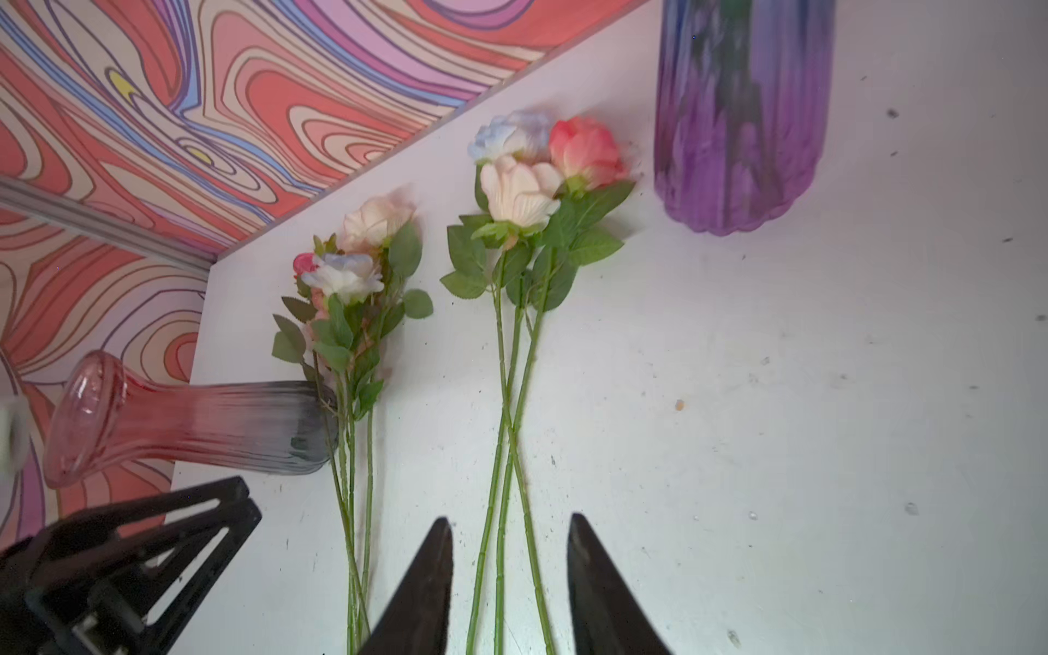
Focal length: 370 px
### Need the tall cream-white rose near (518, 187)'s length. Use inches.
I'd say 2.9in.

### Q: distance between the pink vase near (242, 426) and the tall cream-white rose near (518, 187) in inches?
Around 13.3in, point to point.

